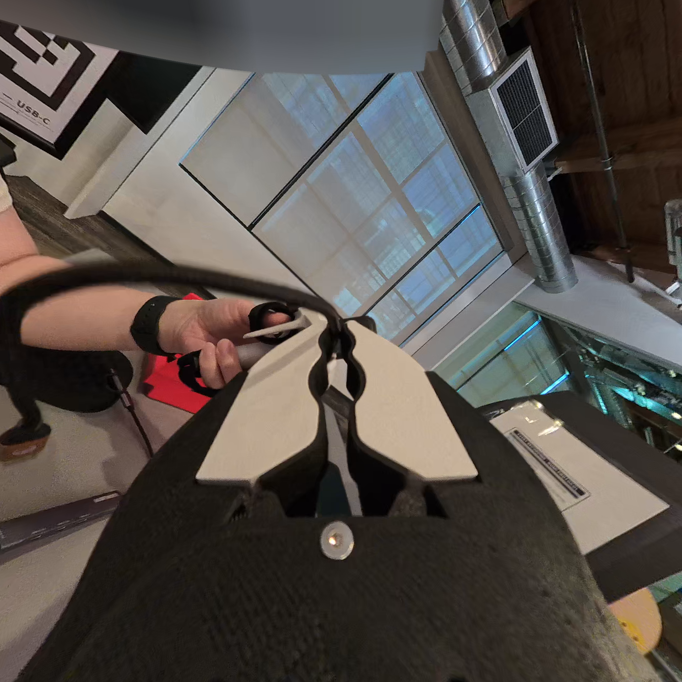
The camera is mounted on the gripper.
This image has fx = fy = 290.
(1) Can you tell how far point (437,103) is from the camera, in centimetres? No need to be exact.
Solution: About 264 cm.
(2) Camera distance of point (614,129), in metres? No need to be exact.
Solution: About 2.27 m.
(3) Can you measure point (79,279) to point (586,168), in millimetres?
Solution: About 3393 mm.
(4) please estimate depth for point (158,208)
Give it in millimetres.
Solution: About 2427 mm.
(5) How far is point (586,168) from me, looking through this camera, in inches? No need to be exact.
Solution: About 93 in.
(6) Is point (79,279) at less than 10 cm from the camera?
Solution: Yes.
